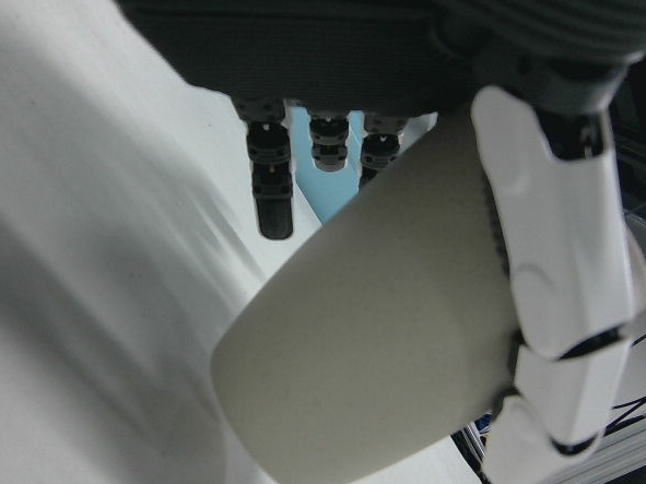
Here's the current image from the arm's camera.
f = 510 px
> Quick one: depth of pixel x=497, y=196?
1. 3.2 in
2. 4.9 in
1. 3.2 in
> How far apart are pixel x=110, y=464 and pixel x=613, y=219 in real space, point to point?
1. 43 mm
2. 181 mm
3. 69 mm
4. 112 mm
4. 112 mm
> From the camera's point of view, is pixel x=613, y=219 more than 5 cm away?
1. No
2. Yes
2. Yes
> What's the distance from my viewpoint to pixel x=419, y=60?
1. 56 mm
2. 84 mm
2. 84 mm
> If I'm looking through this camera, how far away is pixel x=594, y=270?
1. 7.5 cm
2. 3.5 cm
1. 7.5 cm
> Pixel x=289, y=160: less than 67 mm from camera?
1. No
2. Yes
1. No
